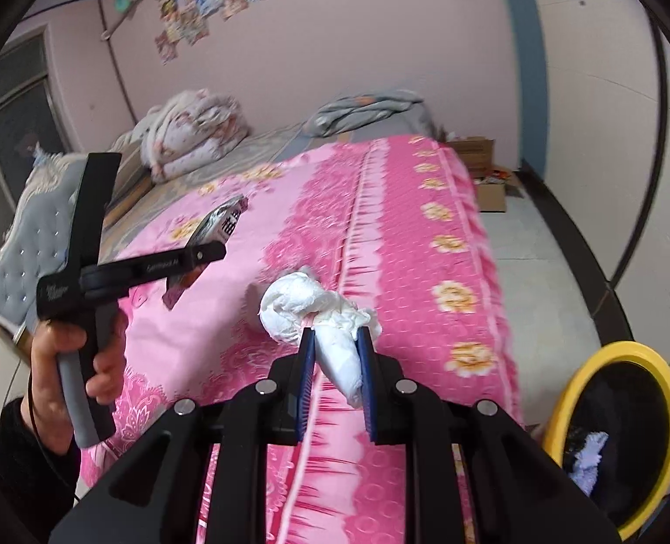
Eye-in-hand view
<question>Is it more than 40 cm from the camera to point (217, 390)?</question>
<answer>no</answer>
<question>What depth does the camera see point (255, 149) at? Reply in plain English.</question>
<answer>It's roughly 126 cm from the lens.</answer>
<question>delta depth point (356, 181) vs point (258, 269)? Reply in plain English.</question>
<answer>About 13 cm.</answer>
